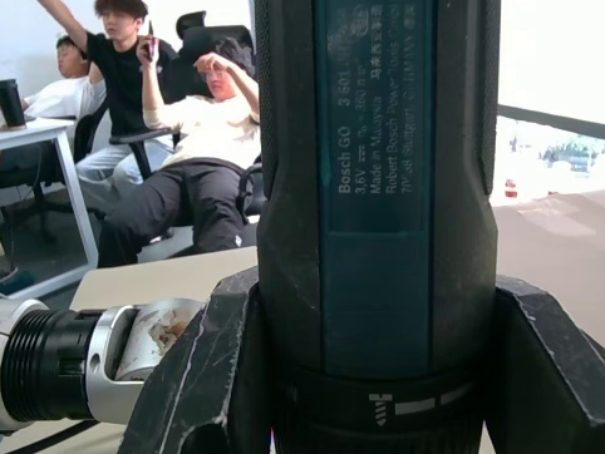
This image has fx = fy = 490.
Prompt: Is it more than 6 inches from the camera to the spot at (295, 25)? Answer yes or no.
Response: No

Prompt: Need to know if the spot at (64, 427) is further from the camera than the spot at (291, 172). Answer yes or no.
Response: Yes

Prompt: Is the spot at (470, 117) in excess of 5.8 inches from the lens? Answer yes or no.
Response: No

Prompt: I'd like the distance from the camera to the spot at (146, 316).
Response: Looks like 10.5 inches.

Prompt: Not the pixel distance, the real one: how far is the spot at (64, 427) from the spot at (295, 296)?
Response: It's about 14.0 inches.

